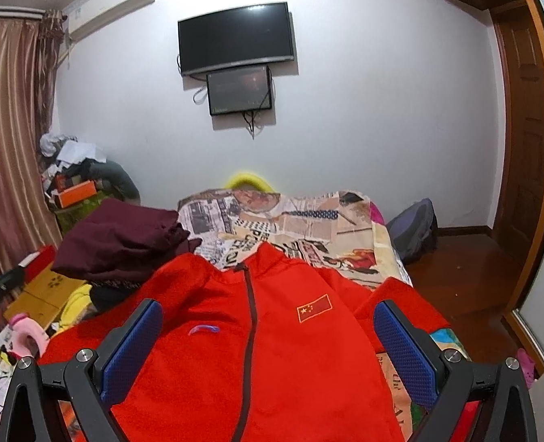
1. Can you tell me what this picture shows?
A red jacket is spread out on a cluttered bed with a patterned cover, in a room with two dark screens on a pale wall and two gripper fingers in the foreground.
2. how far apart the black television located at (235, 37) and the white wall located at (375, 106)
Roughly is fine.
~39 inches
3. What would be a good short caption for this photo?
A red jacket laid out on a bed in a cluttered bedroom.
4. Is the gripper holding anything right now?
No, it looks empty.
